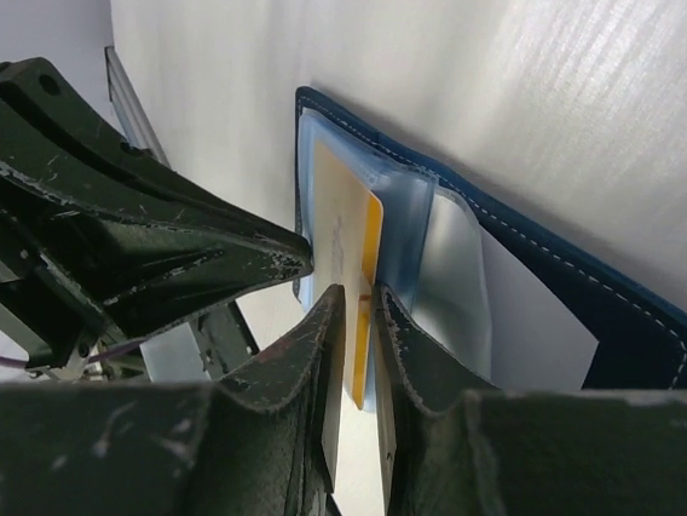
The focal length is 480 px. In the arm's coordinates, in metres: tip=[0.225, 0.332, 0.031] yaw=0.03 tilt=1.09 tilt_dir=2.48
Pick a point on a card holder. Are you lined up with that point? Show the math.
Card holder: pixel (652, 345)
Where the gripper would land, going straight down: (368, 291)
Gap right in the picture: about 0.080 m
Gap up in the picture: about 0.014 m (measured in the arm's xy plane; from this camera angle, the point appears below the landing spot)
Picture right, in the arm's axes = (cos(yaw), sin(yaw)) = (cos(0.03), sin(0.03)) = (1.000, 0.030)
Picture up, in the arm's axes = (-sin(yaw), cos(yaw)) = (-0.030, 1.000)
Move = gap right * picture right + gap up * picture up = 0.080 * (1.000, 0.030) + 0.014 * (-0.030, 1.000) = (0.080, 0.016) m
New position = tip + move = (0.225, 0.332) + (0.080, 0.016) = (0.305, 0.348) m
Length of the move = sqrt(0.080^2 + 0.016^2) = 0.082 m
Lined up (within 0.02 m)? 0.082 >= 0.02, so no
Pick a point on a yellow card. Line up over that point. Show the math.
Yellow card: pixel (348, 212)
Where the gripper would land, going straight down: (368, 291)
Gap right in the picture: about -0.013 m
Gap up in the picture: about 0.022 m
Picture right, in the arm's axes = (cos(yaw), sin(yaw)) = (cos(0.03), sin(0.03)) = (1.000, 0.030)
Picture up, in the arm's axes = (-sin(yaw), cos(yaw)) = (-0.030, 1.000)
Move = gap right * picture right + gap up * picture up = -0.013 * (1.000, 0.030) + 0.022 * (-0.030, 1.000) = (-0.014, 0.022) m
New position = tip + move = (0.225, 0.332) + (-0.014, 0.022) = (0.211, 0.354) m
Length of the move = sqrt((-0.014)^2 + 0.022^2) = 0.026 m
Lined up before moving (within 0.02 m)? 0.026 >= 0.02, so no
